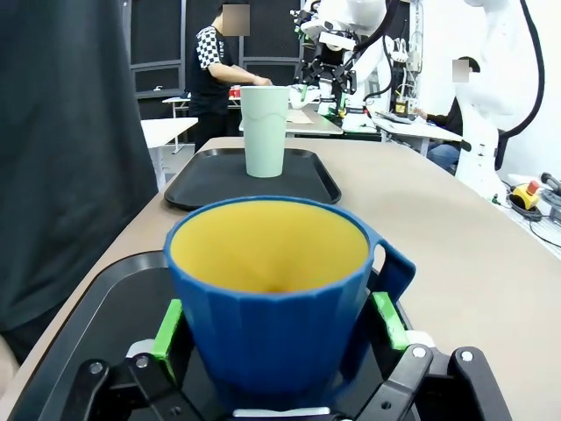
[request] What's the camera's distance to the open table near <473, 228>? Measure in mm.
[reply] Approximately 397 mm.
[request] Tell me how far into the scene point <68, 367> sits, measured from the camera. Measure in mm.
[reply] The camera is 169 mm from point <68, 367>.
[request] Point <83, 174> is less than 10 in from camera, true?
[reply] Nope
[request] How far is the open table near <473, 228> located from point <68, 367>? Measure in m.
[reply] Somewhere around 0.49 m.
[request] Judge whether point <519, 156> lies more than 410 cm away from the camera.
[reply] Nope
